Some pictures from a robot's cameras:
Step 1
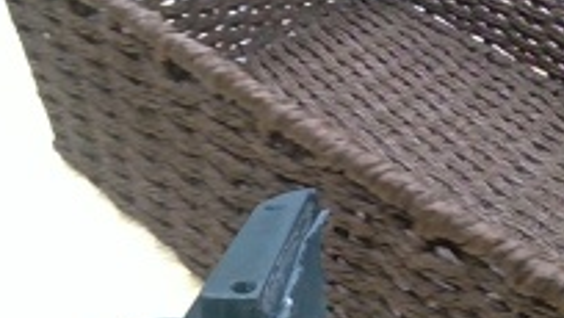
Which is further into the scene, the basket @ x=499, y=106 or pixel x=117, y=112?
the basket @ x=499, y=106
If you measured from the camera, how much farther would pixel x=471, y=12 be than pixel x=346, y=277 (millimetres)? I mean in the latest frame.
approx. 211 mm
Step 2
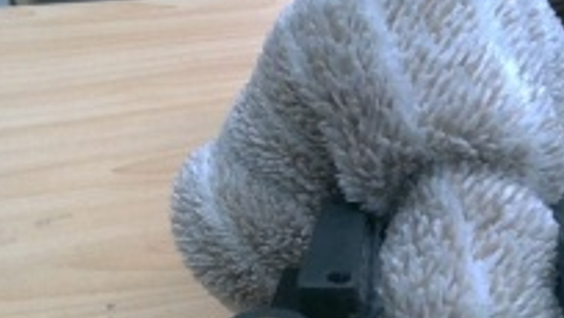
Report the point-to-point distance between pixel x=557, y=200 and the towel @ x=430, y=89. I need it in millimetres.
approx. 28 mm
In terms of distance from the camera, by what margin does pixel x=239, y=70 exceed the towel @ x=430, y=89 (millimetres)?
approx. 288 mm
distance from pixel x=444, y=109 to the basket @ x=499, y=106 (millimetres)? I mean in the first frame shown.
approx. 35 mm
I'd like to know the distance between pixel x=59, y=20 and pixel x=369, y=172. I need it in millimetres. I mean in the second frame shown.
approx. 366 mm
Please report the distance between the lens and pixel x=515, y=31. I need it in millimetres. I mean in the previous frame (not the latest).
approx. 375 mm
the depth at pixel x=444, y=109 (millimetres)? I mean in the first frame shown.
approx. 346 mm
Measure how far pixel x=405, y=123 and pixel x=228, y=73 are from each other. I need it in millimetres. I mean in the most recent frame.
approx. 293 mm
